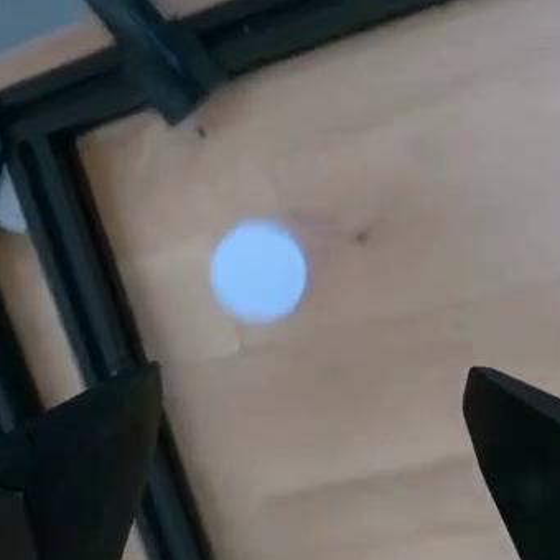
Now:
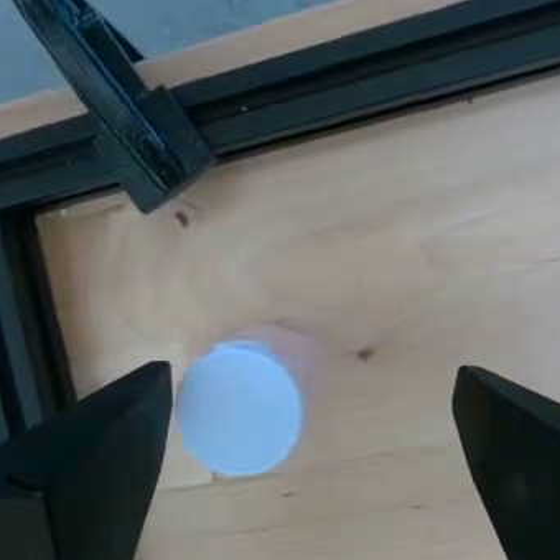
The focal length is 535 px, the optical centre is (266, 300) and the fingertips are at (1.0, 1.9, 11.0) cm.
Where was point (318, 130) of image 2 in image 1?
[312, 46]
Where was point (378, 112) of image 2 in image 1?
[362, 25]
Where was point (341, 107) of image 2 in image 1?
[330, 23]
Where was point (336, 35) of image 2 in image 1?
out of view
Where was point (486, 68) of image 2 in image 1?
out of view
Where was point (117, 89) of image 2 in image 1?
[139, 20]
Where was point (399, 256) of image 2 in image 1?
[387, 151]
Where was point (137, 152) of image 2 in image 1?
[160, 75]
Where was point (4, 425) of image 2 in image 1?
[72, 312]
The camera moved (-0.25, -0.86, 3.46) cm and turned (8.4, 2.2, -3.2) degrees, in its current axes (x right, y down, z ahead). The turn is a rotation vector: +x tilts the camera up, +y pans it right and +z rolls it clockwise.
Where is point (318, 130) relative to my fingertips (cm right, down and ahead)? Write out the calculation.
In image 1: (312, 46)
Lens distortion: small
Corrected for the turn = (312, 46) rotated by (-8.4, -2.2, 3.2) degrees = (301, 139)
Disparity in x = 301 - 318 = -17 px
Pixels from centre = 301 - 266 = 35 px
Depth = (focal length × move right - pixels from centre × move ahead) / disparity = (535 × (-0.25) - 35 × 3.46) / (-17) = (-133.75 - 121.1) / (-17) = -254.85 / (-17) = 15.0 cm
Right of the camera = (x - centre x) × depth / focal length = (318 - 266) × 15.0 / 535 = 1.5 cm
Down from the camera = (y - centre y) × depth / focal length = (130 - 300) × 15.0 / 535 = -4.8 cm
Offset = (right, down, depth) - fingertips = (1.5, -4.8, 15.0) - (1.0, 1.9, 11.0) = (0.5, -6.7, 4.0) cm
Would the fingertips close on that exact spot? no
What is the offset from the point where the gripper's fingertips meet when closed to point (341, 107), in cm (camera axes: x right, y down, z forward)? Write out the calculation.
In image 1: (330, 23)
Lens distortion: small
Corrected for the turn = (330, 23) rotated by (-8.4, -2.2, 3.2) degrees = (318, 120)
Disparity in x = 318 - 341 = -23 px
Pixels from centre = 318 - 266 = 52 px
Depth = (focal length × move right - pixels from centre × move ahead) / disparity = (535 × (-0.25) - 52 × 3.46) / (-23) = (-133.75 - 179.92) / (-23) = -313.67 / (-23) = 13.6 cm
Right of the camera = (x - centre x) × depth / focal length = (341 - 266) × 13.6 / 535 = 1.9 cm
Down from the camera = (y - centre y) × depth / focal length = (107 - 300) × 13.6 / 535 = -4.9 cm
Offset = (right, down, depth) - fingertips = (1.9, -4.9, 13.6) - (1.0, 1.9, 11.0) = (0.9, -6.8, 2.6) cm
Would the fingertips close on that exact spot? no
